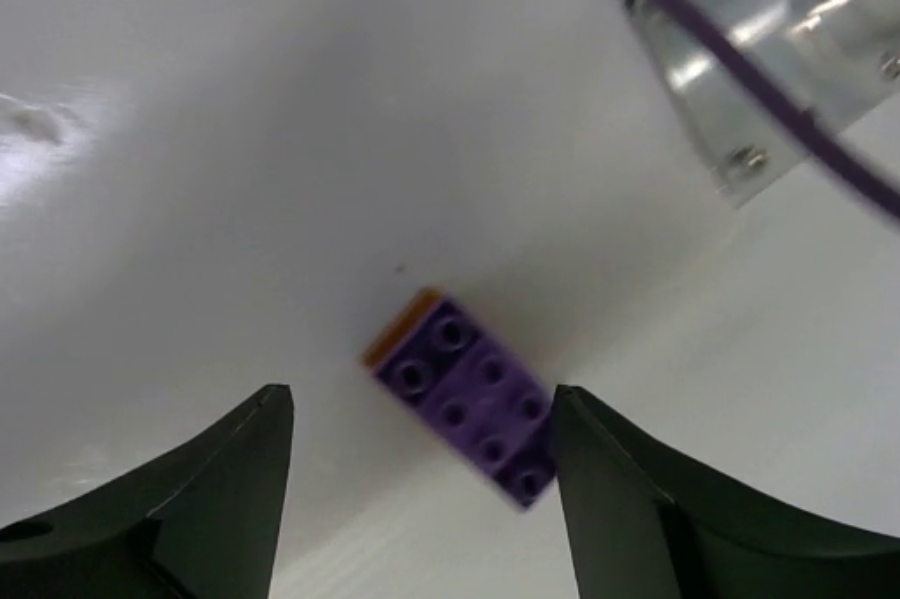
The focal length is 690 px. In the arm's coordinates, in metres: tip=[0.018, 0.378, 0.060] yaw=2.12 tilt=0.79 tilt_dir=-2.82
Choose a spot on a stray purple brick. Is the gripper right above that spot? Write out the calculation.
Stray purple brick: pixel (473, 403)
Spot straight below the gripper: (380, 367)
Gap right in the picture ≈ 0.026 m
Gap up in the picture ≈ -0.011 m
Picture right, in the arm's axes = (cos(yaw), sin(yaw)) = (cos(2.12), sin(2.12)) = (-0.522, 0.853)
Picture up, in the arm's axes = (-sin(yaw), cos(yaw)) = (-0.853, -0.522)
Move = gap right · picture right + gap up · picture up = 0.026 · (-0.522, 0.853) + (-0.011) · (-0.853, -0.522) = (-0.004, 0.028) m
Target = tip + move = (0.018, 0.378) + (-0.004, 0.028) = (0.014, 0.406) m
Length of the move = √((-0.004)² + 0.028²) = 0.028 m
Lined up (within 0.02 m)? 0.028 ≥ 0.02, so no
